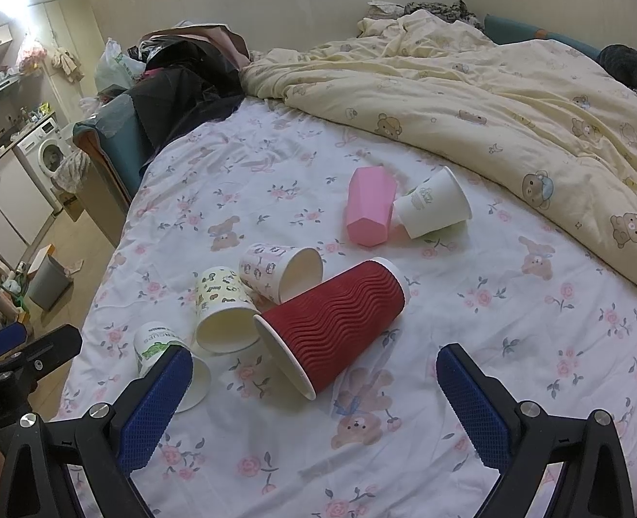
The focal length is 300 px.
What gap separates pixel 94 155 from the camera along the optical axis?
47.0 cm

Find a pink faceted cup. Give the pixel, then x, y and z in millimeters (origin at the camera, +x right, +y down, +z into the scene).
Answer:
[370,211], at (61, -56, 347)

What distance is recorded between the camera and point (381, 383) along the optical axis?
0.806ft

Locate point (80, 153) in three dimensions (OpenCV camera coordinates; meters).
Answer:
(-0.736, -0.329, 0.661)

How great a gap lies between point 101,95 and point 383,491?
46.36 inches

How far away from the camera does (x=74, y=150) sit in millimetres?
696

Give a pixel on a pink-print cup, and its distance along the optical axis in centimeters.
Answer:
[278,270], 28.2 centimeters

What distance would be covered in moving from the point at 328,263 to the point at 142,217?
37.1cm

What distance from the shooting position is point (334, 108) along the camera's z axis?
584 mm

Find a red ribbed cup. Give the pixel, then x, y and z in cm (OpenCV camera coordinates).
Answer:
(334, 323), at (1.2, 5.0, 22.9)

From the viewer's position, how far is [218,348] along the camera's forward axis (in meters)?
0.286

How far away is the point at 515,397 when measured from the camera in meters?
0.201

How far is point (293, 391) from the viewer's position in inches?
10.23

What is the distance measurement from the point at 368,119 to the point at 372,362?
450 millimetres

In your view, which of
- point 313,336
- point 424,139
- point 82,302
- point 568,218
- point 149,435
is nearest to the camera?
point 149,435

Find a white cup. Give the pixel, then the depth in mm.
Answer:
(435,209), 322 mm

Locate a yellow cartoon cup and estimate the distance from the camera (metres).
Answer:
(222, 311), 0.256 metres

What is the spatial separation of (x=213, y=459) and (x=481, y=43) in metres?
1.436

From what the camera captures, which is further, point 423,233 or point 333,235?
point 333,235

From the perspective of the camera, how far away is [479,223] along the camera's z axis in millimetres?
343

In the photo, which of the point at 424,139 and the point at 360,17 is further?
the point at 360,17

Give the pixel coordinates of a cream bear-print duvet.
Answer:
(496, 100)

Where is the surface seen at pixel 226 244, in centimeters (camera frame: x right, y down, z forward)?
(-13.1, -2.1, 41.2)
